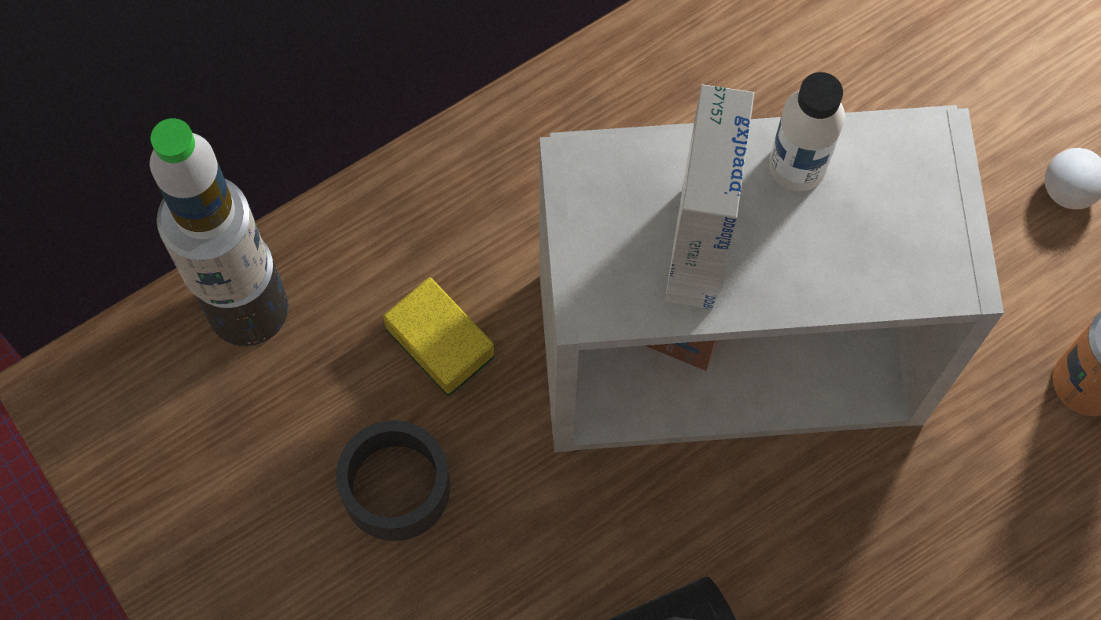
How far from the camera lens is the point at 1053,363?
162.8cm

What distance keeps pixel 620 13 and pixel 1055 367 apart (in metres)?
0.532

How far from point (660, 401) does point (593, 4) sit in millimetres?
985

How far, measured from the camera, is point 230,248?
1428 millimetres

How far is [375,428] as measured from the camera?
5.097 ft

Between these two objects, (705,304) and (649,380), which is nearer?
(705,304)

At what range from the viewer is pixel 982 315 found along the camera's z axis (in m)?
1.331

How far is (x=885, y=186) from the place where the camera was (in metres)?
1.365

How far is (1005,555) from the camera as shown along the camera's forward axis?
1568 millimetres

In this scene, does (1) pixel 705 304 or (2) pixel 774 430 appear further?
(2) pixel 774 430

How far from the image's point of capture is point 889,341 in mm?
1617

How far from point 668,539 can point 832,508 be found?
14.7 centimetres

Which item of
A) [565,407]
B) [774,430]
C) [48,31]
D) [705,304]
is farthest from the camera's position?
[48,31]

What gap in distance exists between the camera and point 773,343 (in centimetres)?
161.6

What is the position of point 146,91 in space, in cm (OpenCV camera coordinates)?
(-44.0, -23.8, 195.8)

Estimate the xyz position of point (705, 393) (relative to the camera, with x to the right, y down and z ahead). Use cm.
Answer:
(13.8, 7.4, 159.9)

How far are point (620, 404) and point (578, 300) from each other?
282mm
